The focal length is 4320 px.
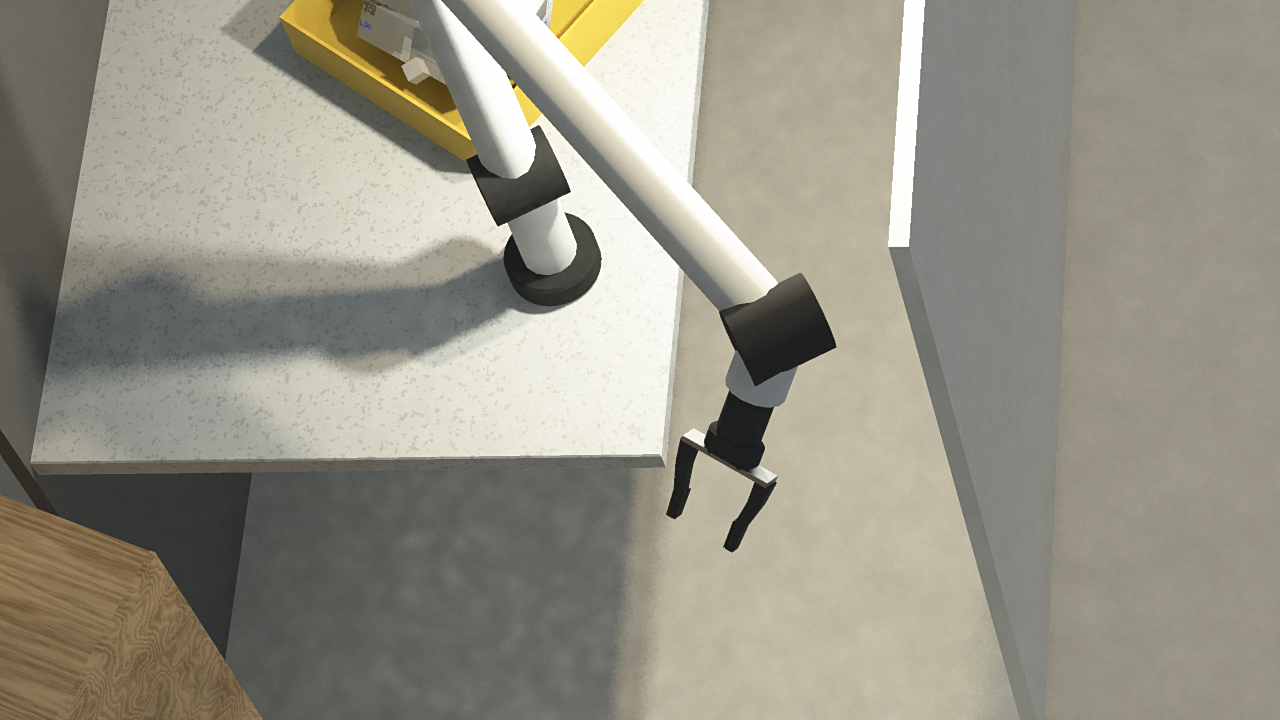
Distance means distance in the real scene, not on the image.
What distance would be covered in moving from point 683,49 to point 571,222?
10.52 inches

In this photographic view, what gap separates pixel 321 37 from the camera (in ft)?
16.397

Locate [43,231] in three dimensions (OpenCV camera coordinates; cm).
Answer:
(-67.0, -14.4, 485.0)

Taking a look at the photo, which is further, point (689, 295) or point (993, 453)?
point (689, 295)

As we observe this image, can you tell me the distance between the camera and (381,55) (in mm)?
4969

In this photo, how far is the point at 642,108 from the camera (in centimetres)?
486.9

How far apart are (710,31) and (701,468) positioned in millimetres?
663

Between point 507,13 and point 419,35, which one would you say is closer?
point 507,13

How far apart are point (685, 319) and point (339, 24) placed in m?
0.797

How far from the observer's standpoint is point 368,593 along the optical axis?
5492 millimetres

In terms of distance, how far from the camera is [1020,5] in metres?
5.109

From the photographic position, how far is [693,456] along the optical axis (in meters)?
4.243

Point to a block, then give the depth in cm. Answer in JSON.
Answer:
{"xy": [415, 70], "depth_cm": 486.5}

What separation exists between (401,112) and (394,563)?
81.4 cm

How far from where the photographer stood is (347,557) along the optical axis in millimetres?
5523

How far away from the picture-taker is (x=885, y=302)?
18.222 ft

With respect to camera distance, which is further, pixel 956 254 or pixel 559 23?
pixel 559 23

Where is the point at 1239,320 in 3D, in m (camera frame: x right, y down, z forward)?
(0.755, -0.050, 5.443)
